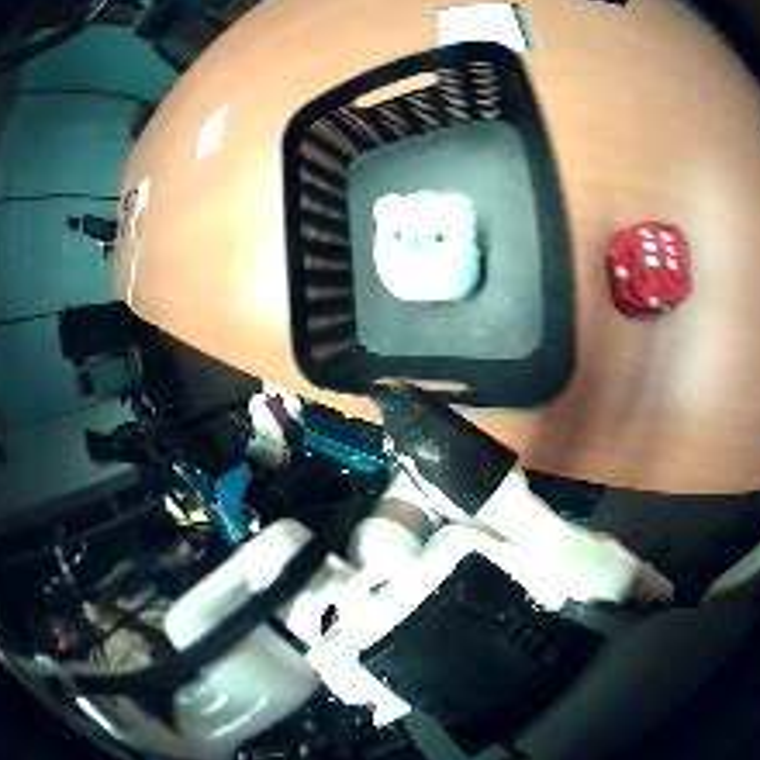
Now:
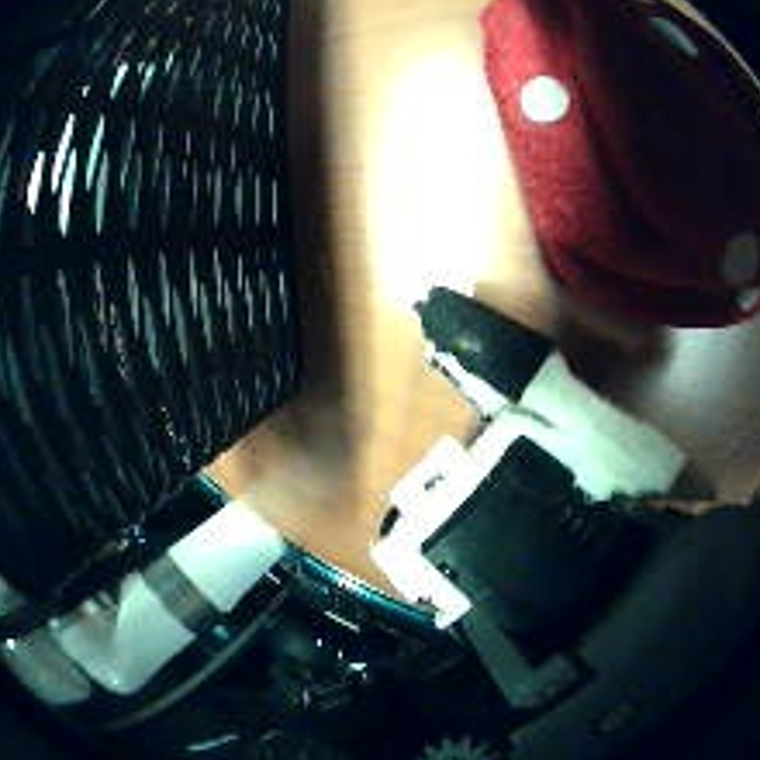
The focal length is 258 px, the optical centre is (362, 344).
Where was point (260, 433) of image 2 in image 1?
hidden
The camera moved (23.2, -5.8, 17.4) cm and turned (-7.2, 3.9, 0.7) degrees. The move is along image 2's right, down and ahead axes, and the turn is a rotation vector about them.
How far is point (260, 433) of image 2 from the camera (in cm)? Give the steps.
In image 1: hidden, so can't triangulate
Estimated depth: about 15.9 cm
